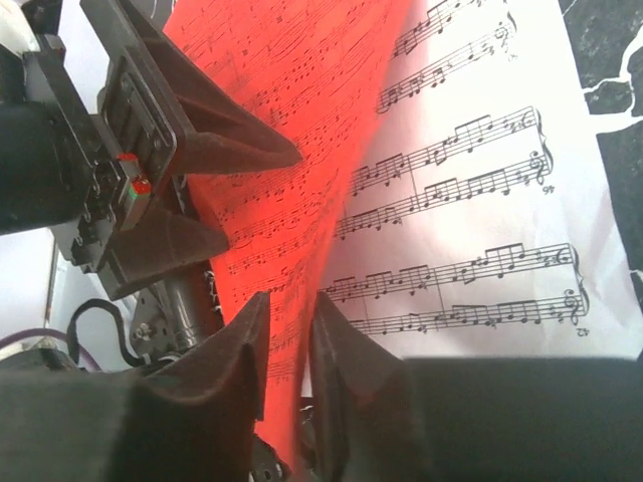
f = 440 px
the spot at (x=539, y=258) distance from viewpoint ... 0.17 m
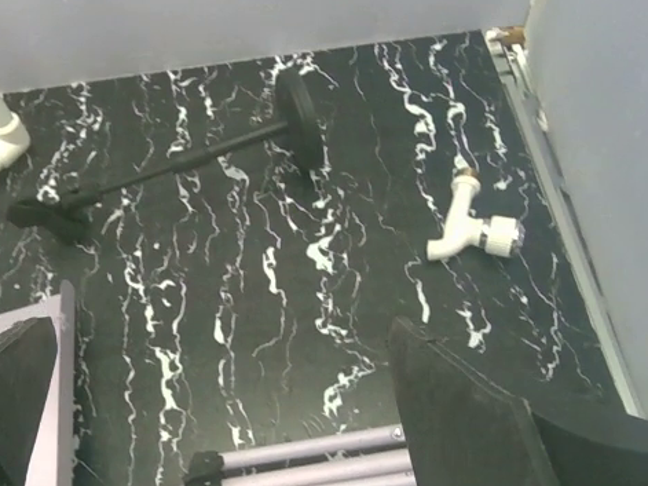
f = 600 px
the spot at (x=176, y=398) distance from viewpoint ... 0.54 m
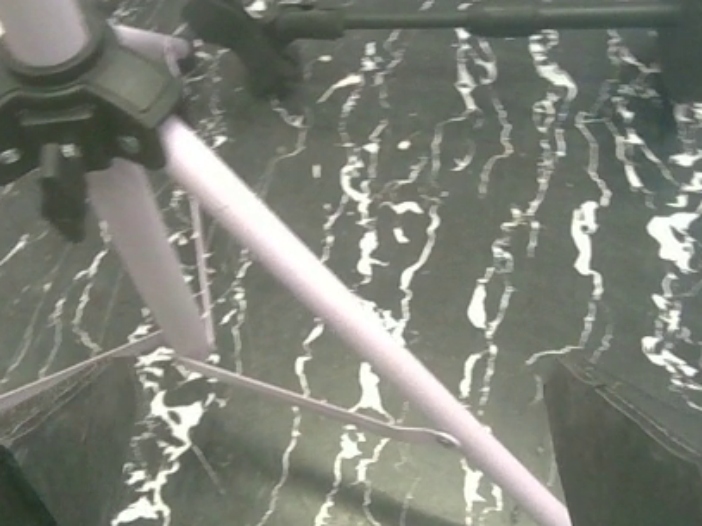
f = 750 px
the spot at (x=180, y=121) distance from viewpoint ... 0.20 m
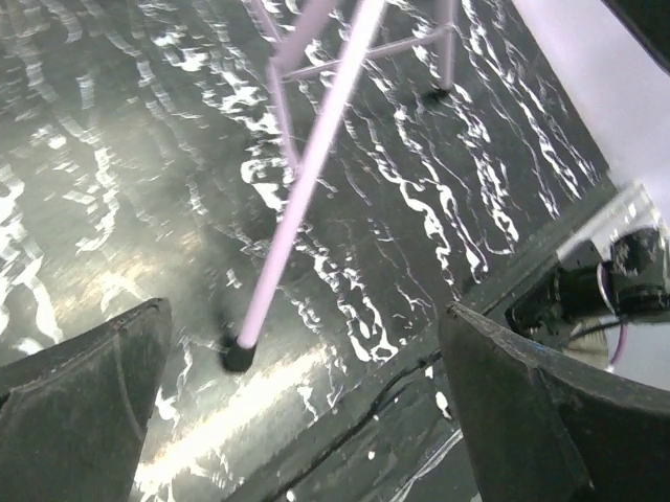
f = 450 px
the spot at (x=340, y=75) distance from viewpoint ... 0.25 m
